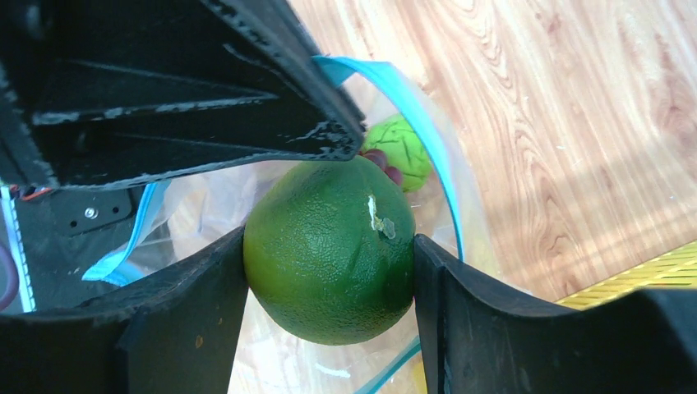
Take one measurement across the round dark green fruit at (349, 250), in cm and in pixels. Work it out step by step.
Real size: about 6.0 cm
Endpoints: (243, 250), (413, 250)
Size in pixels = 413 - 243 = 170 px
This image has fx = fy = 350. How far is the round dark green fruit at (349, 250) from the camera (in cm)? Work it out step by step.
Depth = focal length * real size / size in pixels = 350 * 6.0 / 170 = 12.4 cm
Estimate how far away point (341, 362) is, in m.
0.328
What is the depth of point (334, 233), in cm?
11.4
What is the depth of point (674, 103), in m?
0.385
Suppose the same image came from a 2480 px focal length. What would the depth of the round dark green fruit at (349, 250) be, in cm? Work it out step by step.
Depth = focal length * real size / size in pixels = 2480 * 6.0 / 170 = 87.5 cm
